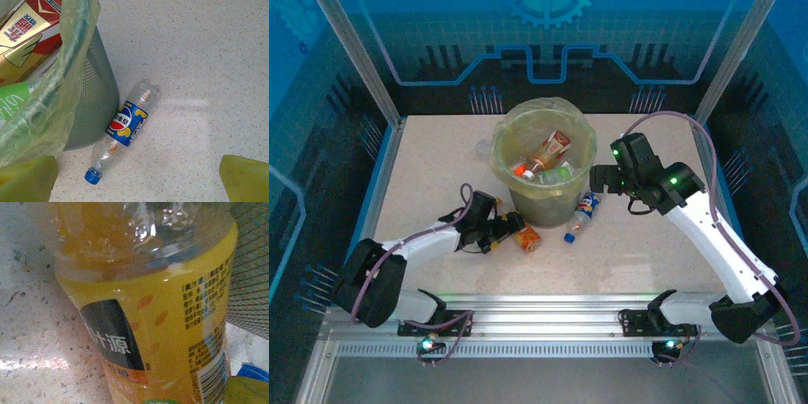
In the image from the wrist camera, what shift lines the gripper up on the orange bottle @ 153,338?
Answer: Needs 0.013 m to the right and 0.031 m up to point at the orange bottle @ 153,338.
